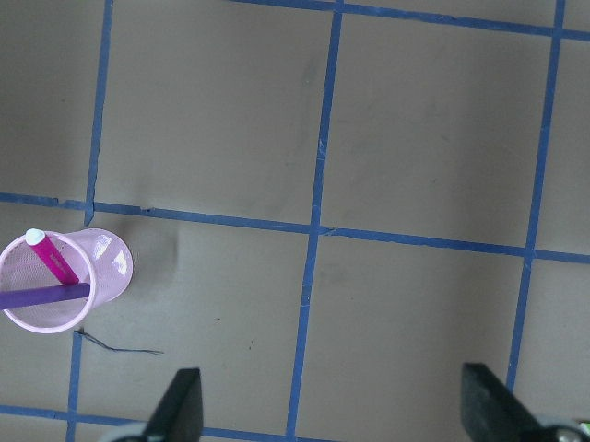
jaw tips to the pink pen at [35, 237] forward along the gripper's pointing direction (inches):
7.8
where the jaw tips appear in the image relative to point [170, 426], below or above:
above
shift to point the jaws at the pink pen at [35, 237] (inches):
left: 9.1 and up: 0.9
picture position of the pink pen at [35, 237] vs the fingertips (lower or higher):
higher
